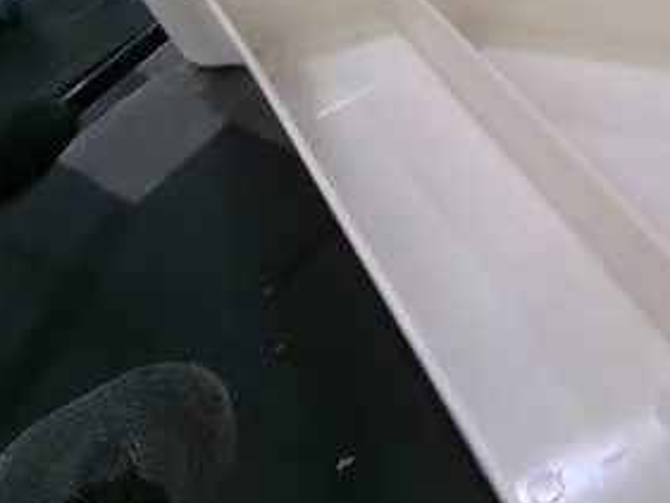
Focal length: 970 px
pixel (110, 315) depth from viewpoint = 30cm.
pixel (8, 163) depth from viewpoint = 31cm.
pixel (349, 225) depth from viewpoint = 24cm.
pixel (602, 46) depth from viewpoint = 28cm.
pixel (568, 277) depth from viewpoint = 22cm.
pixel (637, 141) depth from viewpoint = 25cm.
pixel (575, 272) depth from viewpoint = 23cm.
